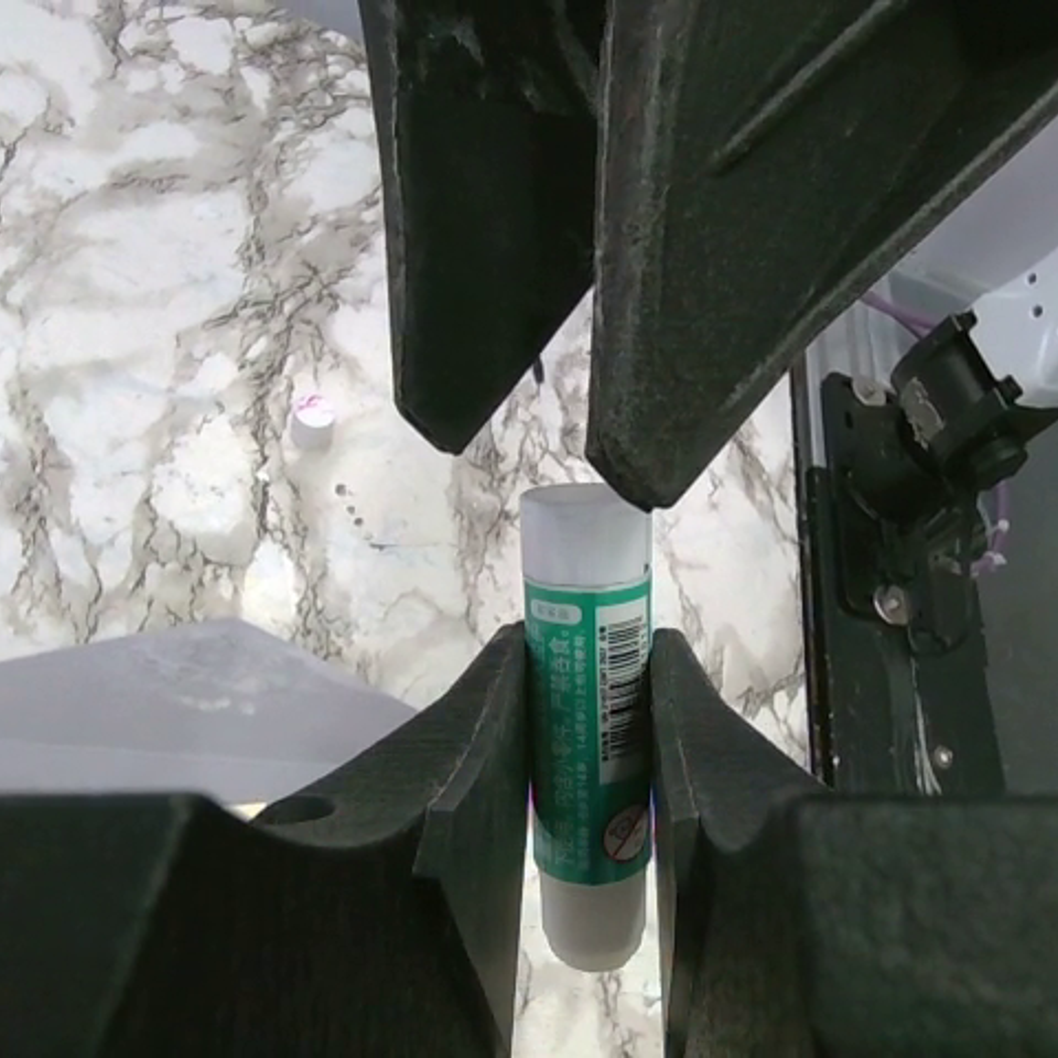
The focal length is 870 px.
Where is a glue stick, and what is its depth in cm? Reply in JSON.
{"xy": [585, 538], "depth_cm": 12.1}
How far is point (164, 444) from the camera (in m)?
0.411
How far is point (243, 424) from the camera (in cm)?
43.4
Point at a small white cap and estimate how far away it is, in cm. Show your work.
Pixel: (594, 924)
Endpoints: (543, 923), (645, 920)
Span in the image = √((645 - 543)² + (923 - 920)²) = 102 px
Physical span ≈ 1.7 cm
Depth = focal length × physical span / span in the image = 870 × 1.7 / 102 = 14.5 cm
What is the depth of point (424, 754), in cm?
9.1
